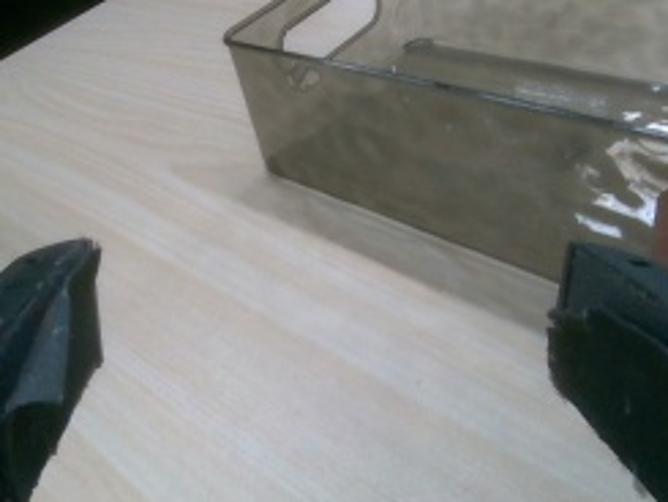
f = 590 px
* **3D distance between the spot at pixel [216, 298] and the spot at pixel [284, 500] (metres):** 0.094
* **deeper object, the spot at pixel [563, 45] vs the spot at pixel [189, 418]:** spot at pixel [563, 45]
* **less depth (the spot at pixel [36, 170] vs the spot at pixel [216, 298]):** spot at pixel [216, 298]
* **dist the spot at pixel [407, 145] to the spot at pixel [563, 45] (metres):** 0.157
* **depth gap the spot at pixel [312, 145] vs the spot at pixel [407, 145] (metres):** 0.039
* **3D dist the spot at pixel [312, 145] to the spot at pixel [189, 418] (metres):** 0.129
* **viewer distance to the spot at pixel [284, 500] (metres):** 0.190
